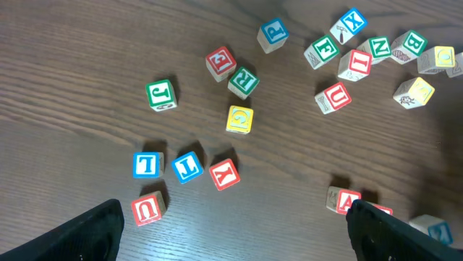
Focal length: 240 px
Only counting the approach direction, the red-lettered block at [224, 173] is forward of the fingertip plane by 16.4 centimeters.
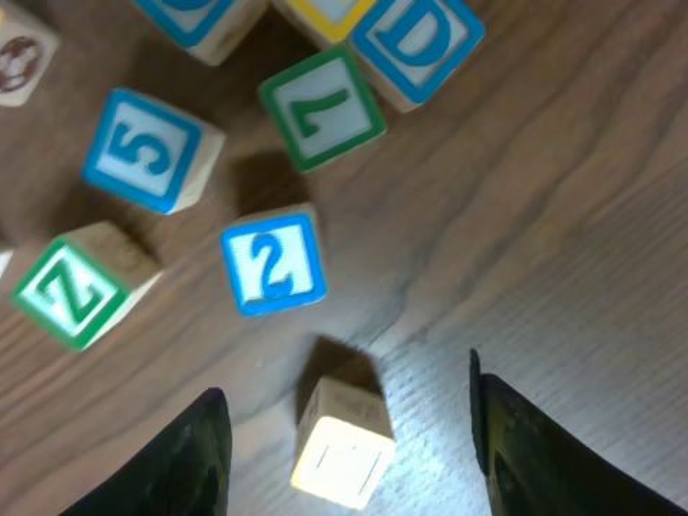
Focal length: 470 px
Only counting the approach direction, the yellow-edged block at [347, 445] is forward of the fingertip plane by 5.0 centimeters.
